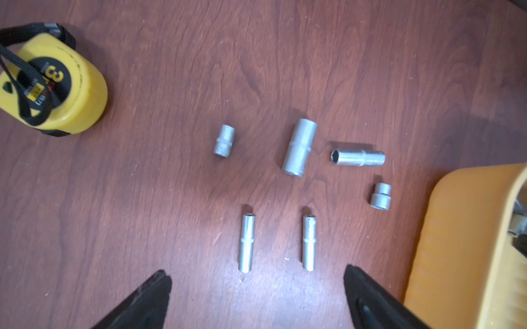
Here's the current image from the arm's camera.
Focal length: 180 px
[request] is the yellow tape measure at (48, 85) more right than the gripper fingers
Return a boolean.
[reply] false
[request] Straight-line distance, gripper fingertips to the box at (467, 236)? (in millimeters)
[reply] 180
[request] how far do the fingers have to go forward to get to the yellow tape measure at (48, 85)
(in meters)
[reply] 0.069
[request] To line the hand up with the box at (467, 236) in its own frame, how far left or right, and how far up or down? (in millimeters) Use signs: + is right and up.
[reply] (171, -27)
